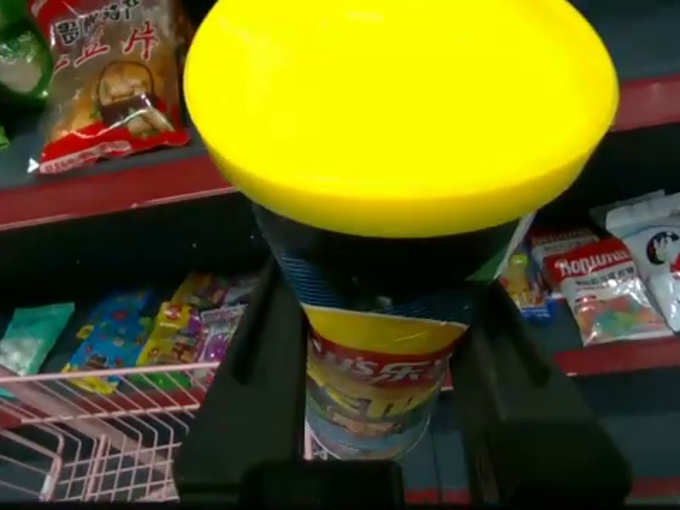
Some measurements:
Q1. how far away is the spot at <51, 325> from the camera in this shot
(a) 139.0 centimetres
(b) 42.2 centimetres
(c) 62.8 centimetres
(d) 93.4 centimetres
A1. (d)

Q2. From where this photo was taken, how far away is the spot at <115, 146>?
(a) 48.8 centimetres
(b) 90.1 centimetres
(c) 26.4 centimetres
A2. (a)

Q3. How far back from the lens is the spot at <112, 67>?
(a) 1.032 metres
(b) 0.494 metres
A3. (b)

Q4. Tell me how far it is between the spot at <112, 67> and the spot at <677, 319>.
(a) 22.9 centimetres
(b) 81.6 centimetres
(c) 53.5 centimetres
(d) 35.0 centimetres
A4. (b)

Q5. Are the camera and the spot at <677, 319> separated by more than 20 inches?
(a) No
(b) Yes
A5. (b)

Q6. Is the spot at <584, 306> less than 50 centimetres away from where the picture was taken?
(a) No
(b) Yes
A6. (a)

